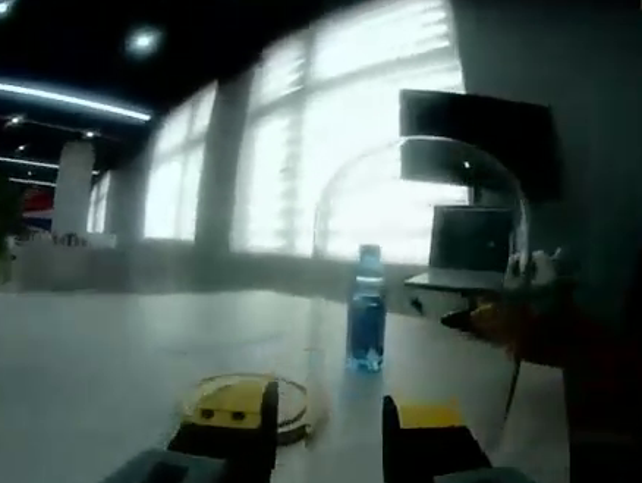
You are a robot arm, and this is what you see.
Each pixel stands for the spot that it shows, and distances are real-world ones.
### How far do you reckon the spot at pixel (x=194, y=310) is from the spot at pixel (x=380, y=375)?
62.8 cm

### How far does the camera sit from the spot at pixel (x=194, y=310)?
86.7 cm

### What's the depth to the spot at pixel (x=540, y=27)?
100.6 cm

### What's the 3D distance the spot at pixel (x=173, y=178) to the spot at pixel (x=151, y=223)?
71.8 cm

